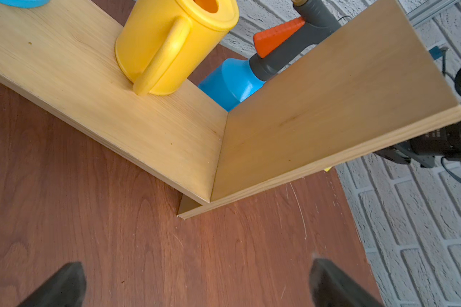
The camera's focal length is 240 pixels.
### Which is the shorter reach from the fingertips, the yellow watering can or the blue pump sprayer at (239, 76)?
The yellow watering can

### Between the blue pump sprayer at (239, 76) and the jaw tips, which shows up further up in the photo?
The blue pump sprayer at (239, 76)

